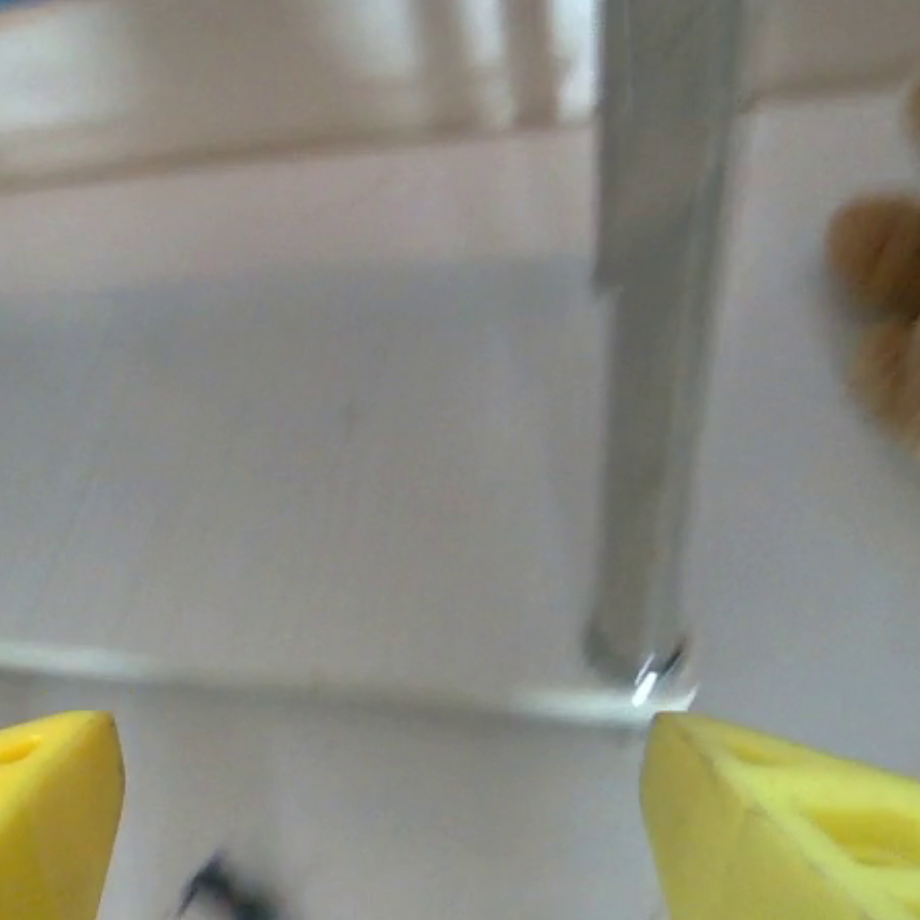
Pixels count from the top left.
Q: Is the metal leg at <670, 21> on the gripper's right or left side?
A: right
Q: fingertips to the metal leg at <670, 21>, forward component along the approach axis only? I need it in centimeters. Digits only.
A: 4.6
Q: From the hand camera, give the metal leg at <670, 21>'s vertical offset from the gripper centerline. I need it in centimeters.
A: 7.7 up
